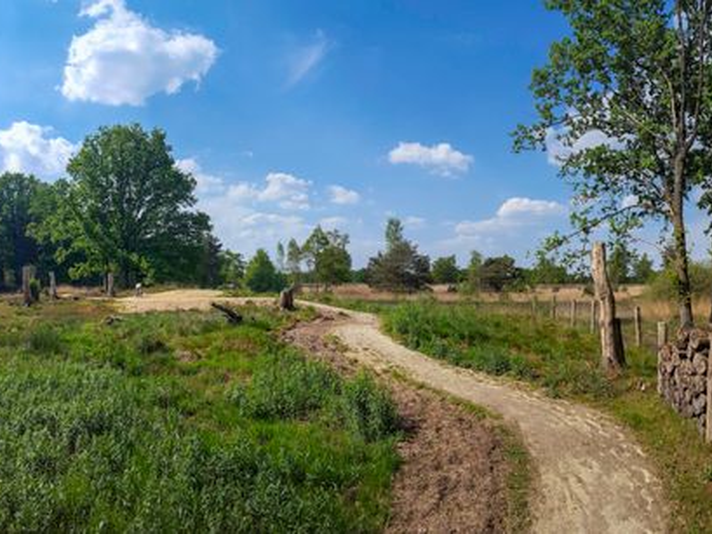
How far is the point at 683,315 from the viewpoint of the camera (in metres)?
15.2

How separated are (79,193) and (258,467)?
4621 centimetres

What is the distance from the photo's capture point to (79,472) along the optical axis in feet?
22.2

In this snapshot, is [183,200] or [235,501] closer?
[235,501]

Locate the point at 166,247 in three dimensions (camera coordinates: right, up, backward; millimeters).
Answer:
(-16637, 1656, -48815)

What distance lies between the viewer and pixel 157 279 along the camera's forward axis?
48.7 metres

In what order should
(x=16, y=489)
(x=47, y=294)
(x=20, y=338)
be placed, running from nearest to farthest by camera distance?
(x=16, y=489) → (x=20, y=338) → (x=47, y=294)

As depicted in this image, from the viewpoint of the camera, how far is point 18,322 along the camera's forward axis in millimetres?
21335

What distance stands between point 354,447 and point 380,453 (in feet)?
1.30

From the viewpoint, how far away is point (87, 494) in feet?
20.2

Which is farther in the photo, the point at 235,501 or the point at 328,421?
the point at 328,421

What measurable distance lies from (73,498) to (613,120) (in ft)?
51.8

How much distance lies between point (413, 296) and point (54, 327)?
3518 cm

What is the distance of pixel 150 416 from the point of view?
365 inches

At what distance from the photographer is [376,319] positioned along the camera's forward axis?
84.4ft

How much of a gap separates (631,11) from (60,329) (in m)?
19.9

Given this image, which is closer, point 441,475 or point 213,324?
point 441,475

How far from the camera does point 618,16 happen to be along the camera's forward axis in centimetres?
1544

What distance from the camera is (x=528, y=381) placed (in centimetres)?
1384

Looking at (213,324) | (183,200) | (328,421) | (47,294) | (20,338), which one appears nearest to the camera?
(328,421)

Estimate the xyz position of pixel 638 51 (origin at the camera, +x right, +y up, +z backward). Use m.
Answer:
(7.35, 5.68, -15.79)

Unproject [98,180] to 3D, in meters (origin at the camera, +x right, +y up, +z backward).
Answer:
(-21.95, 7.38, -47.09)

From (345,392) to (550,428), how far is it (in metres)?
3.70
